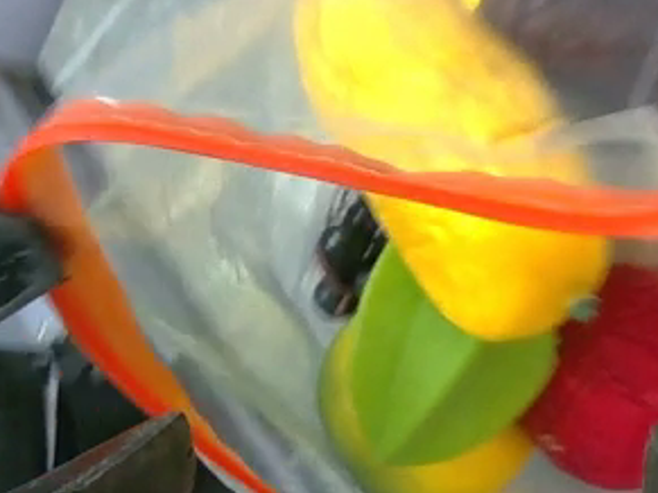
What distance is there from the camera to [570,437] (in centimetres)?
24.1

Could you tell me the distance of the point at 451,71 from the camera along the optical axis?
0.202m

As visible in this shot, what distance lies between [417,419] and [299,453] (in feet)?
0.696

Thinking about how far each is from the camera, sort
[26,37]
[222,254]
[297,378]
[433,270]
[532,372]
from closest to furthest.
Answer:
[433,270] < [532,372] < [297,378] < [222,254] < [26,37]

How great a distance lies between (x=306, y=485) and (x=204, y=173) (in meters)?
0.177

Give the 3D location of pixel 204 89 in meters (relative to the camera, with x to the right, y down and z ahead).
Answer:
(-0.065, -0.083, 0.500)

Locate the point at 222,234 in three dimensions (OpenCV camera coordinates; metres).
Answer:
(-0.054, -0.006, 0.477)

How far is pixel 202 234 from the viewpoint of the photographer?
1.600 ft

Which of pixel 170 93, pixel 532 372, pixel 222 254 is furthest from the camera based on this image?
pixel 170 93

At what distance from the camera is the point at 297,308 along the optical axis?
43.4cm

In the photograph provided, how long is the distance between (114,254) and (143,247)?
0.085 ft

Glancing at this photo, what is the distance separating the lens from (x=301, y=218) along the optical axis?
1.437ft

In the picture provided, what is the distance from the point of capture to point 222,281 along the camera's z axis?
47.3cm

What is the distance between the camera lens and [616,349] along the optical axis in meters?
0.234

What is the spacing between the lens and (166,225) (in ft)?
1.664

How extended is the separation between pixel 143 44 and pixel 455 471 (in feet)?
1.211

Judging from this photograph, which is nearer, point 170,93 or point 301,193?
point 301,193

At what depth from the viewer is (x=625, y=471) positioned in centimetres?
23.6

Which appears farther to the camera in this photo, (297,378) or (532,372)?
(297,378)

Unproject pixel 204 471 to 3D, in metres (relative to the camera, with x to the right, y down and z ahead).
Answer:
(-0.063, 0.116, 0.460)

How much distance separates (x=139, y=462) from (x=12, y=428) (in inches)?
11.45

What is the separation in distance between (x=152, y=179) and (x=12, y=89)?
0.175 m

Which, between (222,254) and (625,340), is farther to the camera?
(222,254)
